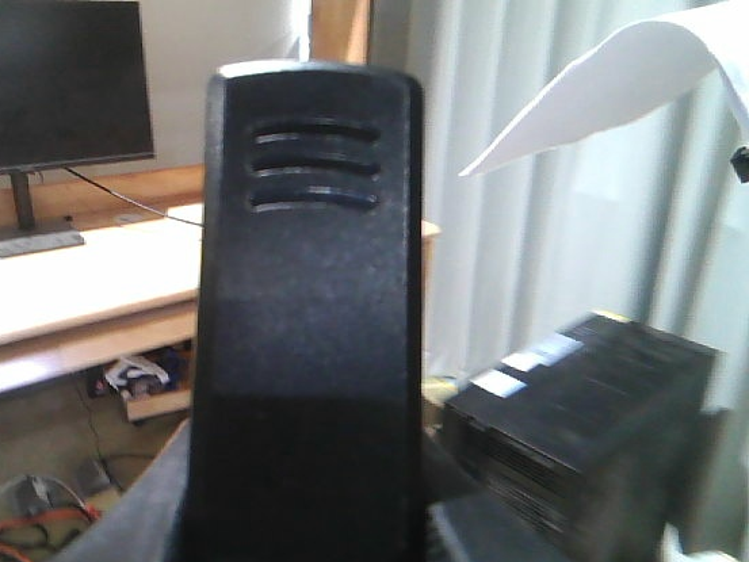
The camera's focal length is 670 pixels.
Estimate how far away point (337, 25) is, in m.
1.623
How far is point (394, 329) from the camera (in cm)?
10.0
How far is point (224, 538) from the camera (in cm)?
9.2
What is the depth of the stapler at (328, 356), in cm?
9.9
